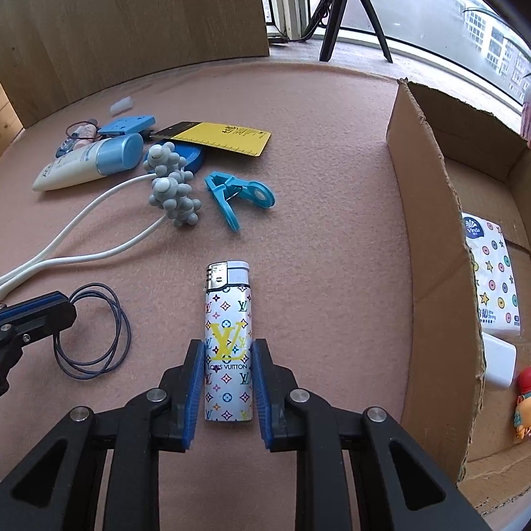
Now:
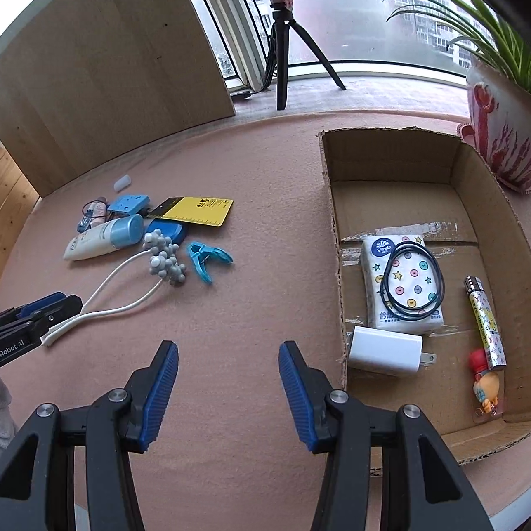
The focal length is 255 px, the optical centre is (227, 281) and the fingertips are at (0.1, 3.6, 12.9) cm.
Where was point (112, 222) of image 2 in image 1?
[100, 142]
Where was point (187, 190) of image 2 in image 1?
[207, 116]
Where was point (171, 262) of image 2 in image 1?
[185, 190]
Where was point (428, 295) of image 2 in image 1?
[512, 297]
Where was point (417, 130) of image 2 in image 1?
[493, 117]
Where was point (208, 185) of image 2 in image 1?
[237, 114]
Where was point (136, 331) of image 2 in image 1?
[118, 291]
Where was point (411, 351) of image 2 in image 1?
[507, 361]
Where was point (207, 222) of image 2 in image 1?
[238, 149]
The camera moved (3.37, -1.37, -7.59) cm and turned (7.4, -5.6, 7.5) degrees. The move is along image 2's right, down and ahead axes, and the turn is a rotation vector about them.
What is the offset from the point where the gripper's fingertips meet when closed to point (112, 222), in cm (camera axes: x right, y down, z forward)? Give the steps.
Same point in image 1: (100, 142)
Lens distortion: too large to triangulate
Depth by eye ≈ 28.8 cm
Right of the camera ≈ -14.3 cm
Down from the camera ≈ -7.4 cm
From the fingertips = (right, down, depth) − fingertips = (-14.3, -7.4, 28.8) − (0.1, 3.6, 12.9) = (-14.4, -11.0, 15.9) cm
If I closed now, would that point be between the fingertips? no
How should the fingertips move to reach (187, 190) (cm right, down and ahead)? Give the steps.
Same point in image 1: (207, 116)
Lens distortion: too large to triangulate
Depth by eye ≈ 30.4 cm
Right of the camera ≈ -5.0 cm
Down from the camera ≈ -11.5 cm
From the fingertips = (right, down, depth) − fingertips = (-5.0, -11.5, 30.4) − (0.1, 3.6, 12.9) = (-5.1, -15.1, 17.5) cm
If I closed now, would that point be between the fingertips? no
